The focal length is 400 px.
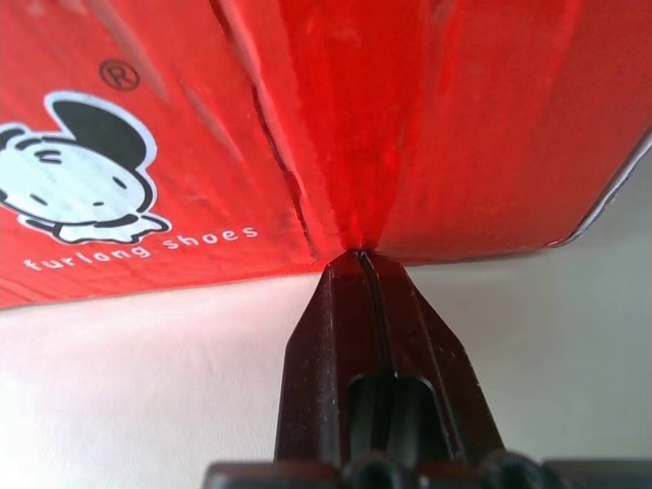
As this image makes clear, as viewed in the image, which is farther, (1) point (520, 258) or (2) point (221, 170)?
(1) point (520, 258)

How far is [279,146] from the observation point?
0.211 ft

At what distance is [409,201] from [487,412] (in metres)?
0.04

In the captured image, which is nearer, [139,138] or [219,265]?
[139,138]

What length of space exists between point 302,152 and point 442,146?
0.02 m

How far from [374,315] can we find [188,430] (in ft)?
0.20

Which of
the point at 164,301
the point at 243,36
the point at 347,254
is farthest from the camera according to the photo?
the point at 164,301

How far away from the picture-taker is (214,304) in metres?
0.11

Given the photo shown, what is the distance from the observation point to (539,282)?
0.09 meters

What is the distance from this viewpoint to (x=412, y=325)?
0.210ft

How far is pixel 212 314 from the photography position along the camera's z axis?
4.12 inches

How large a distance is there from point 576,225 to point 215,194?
0.07 metres

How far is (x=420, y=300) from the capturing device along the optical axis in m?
0.07

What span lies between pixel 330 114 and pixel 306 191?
0.63 inches

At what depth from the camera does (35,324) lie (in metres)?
0.11

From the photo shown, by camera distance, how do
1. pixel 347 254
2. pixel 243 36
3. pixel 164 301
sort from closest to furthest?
pixel 243 36
pixel 347 254
pixel 164 301

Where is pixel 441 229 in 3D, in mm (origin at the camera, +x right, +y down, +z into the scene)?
(24, -3, 84)

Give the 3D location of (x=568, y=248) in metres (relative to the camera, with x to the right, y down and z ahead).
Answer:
(0.058, 0.001, 0.096)

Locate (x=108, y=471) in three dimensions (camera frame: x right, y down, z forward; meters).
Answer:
(-0.051, 0.053, 0.093)

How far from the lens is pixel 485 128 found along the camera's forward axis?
63 mm

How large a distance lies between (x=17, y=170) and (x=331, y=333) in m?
0.06

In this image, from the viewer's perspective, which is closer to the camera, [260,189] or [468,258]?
[260,189]

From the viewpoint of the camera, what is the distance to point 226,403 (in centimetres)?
9.5
